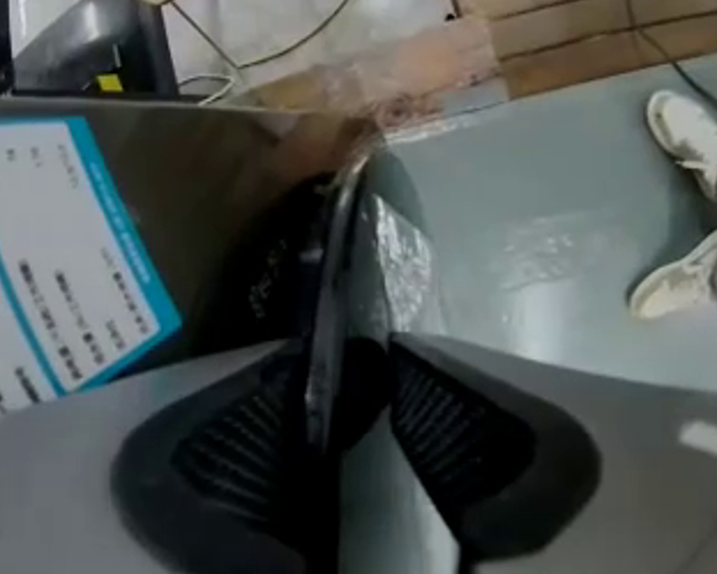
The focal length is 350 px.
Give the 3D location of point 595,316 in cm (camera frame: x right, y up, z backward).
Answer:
(48.6, -8.8, -67.3)

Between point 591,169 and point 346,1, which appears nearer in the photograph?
point 591,169

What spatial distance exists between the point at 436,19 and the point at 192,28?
0.747 m

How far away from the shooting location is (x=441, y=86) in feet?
1.743

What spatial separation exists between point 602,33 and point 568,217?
1.278ft

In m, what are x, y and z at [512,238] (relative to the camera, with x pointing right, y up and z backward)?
(0.290, 0.079, -0.629)

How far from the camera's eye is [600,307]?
2.176 feet

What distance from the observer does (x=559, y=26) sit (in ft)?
1.661

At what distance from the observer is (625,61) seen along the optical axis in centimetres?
50.8

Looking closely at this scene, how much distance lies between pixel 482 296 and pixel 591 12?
0.622 metres

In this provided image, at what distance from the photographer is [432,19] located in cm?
66.6

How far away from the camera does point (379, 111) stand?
57.0 centimetres

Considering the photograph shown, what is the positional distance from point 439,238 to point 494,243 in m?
0.105

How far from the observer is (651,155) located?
0.512 metres

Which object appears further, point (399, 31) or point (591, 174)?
point (399, 31)

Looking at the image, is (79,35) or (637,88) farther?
(79,35)

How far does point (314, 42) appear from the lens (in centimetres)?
75.1

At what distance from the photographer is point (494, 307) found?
700mm

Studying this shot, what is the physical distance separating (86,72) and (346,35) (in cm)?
67.6

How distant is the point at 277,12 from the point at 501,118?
27.25 inches

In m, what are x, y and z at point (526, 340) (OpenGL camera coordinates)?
(0.350, -0.124, -0.727)
